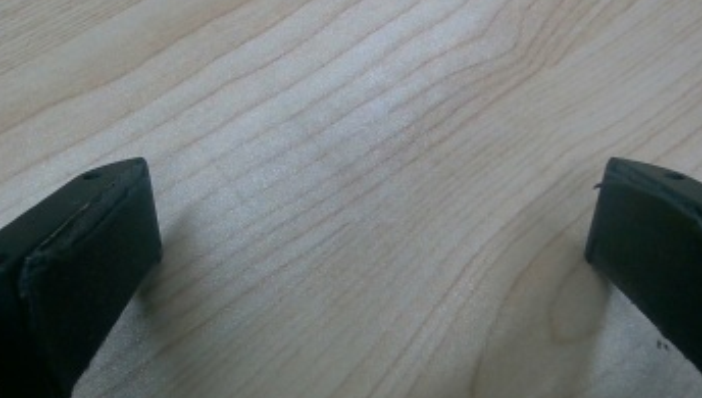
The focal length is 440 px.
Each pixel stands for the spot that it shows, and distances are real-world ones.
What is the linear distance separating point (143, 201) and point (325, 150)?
44mm

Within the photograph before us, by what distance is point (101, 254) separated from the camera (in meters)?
0.067

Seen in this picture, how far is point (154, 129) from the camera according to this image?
0.353 ft

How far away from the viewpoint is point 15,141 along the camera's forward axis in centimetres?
10.5

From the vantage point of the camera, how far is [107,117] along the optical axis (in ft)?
0.355

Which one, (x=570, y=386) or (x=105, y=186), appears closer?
(x=105, y=186)

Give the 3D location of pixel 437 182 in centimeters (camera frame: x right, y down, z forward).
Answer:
(2.1, -0.4, 10.6)

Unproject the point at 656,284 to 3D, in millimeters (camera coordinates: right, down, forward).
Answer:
(50, 14, 74)

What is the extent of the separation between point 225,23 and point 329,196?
0.058m

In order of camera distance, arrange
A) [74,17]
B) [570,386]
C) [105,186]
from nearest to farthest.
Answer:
[105,186], [570,386], [74,17]

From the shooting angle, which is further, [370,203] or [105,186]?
[370,203]

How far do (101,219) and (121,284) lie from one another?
0.013 metres

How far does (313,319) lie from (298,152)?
0.039m

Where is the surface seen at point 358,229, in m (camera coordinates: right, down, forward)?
(0.002, 0.007, 0.102)

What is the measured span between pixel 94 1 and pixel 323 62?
67 millimetres

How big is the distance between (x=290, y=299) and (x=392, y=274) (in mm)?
23

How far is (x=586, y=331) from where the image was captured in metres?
0.098

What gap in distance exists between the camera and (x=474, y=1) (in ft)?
0.407

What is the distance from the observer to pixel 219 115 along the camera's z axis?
0.360 ft

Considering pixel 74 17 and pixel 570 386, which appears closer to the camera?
pixel 570 386

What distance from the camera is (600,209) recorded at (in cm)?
8.5

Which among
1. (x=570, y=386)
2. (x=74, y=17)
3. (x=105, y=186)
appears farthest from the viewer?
(x=74, y=17)

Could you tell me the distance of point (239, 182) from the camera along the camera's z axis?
0.343 feet
